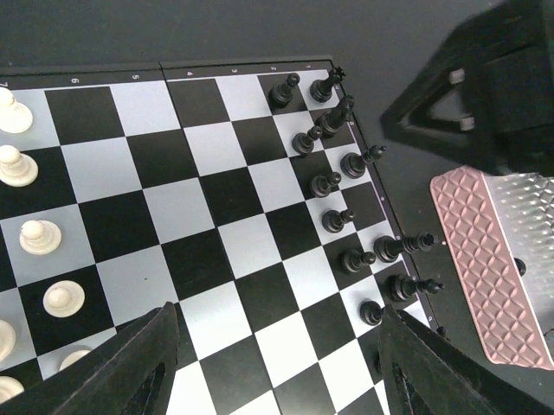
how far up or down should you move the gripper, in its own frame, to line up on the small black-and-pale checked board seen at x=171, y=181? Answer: 3 millimetres up in the tool frame.
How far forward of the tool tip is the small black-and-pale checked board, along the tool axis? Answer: About 106 millimetres, forward only.
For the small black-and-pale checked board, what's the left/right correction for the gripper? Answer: I'd say 62 millimetres to the left.
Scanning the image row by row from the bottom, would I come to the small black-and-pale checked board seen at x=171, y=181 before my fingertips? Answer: No.
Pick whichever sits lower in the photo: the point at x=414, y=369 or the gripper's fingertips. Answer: In the photo, the point at x=414, y=369 appears lower than the gripper's fingertips.
